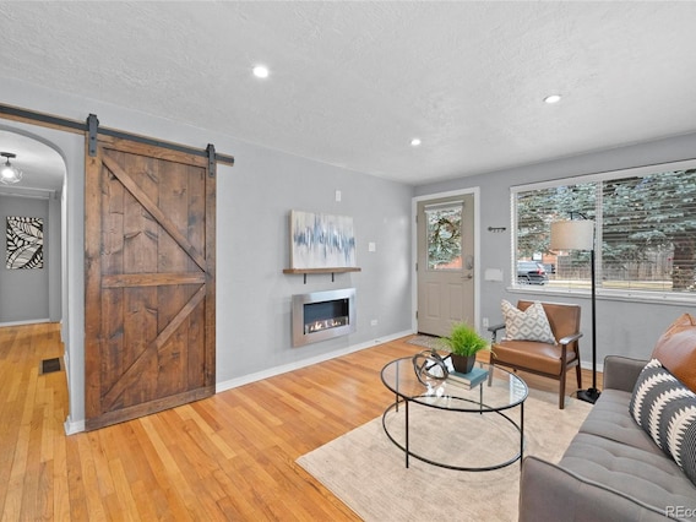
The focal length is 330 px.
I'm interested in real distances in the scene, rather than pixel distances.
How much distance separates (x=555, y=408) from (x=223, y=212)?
11.3 feet

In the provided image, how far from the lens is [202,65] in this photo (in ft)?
6.86

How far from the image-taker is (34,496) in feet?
5.91

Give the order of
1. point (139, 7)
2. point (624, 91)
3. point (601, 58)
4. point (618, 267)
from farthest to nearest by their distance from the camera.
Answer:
1. point (618, 267)
2. point (624, 91)
3. point (601, 58)
4. point (139, 7)

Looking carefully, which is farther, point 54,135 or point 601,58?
point 54,135

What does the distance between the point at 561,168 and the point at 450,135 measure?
1716mm

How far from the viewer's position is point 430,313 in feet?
17.1

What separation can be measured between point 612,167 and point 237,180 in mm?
4040

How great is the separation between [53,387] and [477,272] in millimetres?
5093

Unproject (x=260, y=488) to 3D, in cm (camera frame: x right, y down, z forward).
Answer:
(-49, 128, 185)

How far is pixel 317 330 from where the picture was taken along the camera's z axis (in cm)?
397

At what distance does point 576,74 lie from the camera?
2138 millimetres

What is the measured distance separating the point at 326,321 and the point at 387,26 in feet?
10.3

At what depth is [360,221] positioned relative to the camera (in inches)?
181

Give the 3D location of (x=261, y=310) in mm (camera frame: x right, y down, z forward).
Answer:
(-920, 529, 3505)

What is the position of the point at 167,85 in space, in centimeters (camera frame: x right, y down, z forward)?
(-127, -124, 232)

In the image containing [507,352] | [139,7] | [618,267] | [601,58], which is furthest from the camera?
[618,267]

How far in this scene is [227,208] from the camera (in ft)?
10.7

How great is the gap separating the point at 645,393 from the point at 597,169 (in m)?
3.02

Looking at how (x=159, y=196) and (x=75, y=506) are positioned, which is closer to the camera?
(x=75, y=506)

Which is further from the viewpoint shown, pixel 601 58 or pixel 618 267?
pixel 618 267

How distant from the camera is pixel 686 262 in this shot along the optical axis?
3188 millimetres

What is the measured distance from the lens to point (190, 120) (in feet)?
9.56
